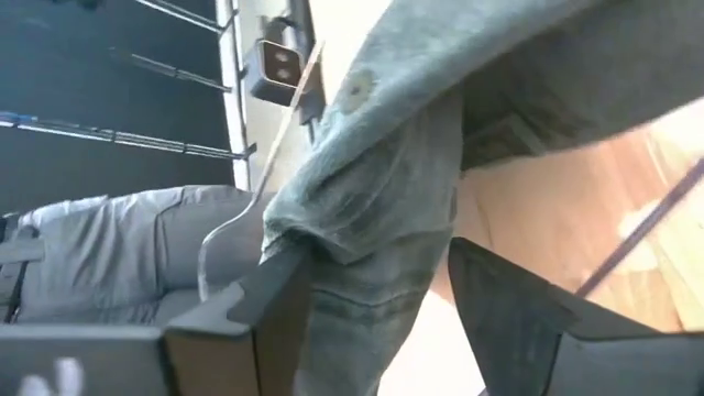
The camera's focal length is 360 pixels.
Measured from the camera, point (331, 189) is 0.09 m away.
Straight-line distance, point (51, 173) to point (73, 95): 0.45 m.
Of point (107, 129) and point (174, 56), the one with the larger depth is point (174, 56).
Between point (617, 254) and point (73, 95), the more distant from the lens is point (73, 95).
From the viewpoint of this photo, point (51, 173) is 1.69 m away.
Seen from the camera, point (83, 109) lies at a depth of 1.86 m.
The actual distance between point (83, 109) and point (174, 56) is close to 0.75 m.
